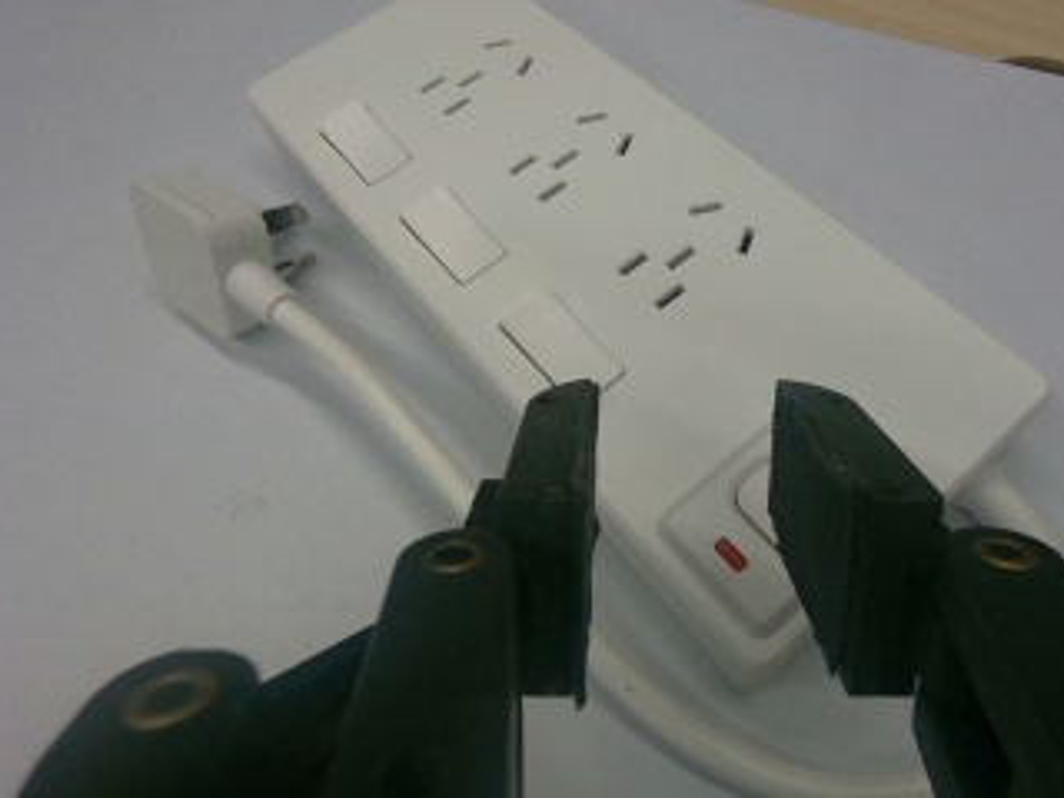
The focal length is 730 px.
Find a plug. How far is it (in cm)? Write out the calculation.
Position in the image: (204, 224)
Edges: (222, 191), (222, 334)
Size in the image = 334 − 191 = 143 px
Real size ≈ 3.6 cm
Depth = focal length × real size / size in the image = 730 × 3.6 / 143 = 18.4 cm
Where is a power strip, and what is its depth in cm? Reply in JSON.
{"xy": [603, 254], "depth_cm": 16.9}
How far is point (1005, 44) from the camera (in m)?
0.249
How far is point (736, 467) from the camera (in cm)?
14.0
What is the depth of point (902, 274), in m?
0.158
